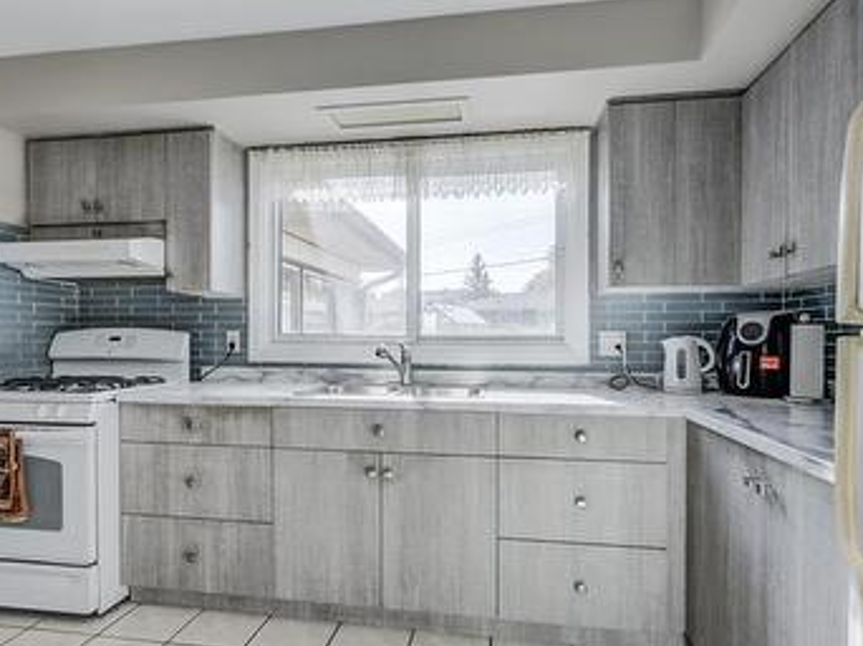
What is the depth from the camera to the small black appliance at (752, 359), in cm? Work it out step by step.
Edges: (760, 311), (760, 396)
Real span across the line of sight ≈ 31.9 cm
Apparent span = 396 − 311 = 85 px
Focal length ≈ 570 px
Distance = focal length × real span ÷ apparent span = 570 × 31.9 ÷ 85 = 213.9 cm
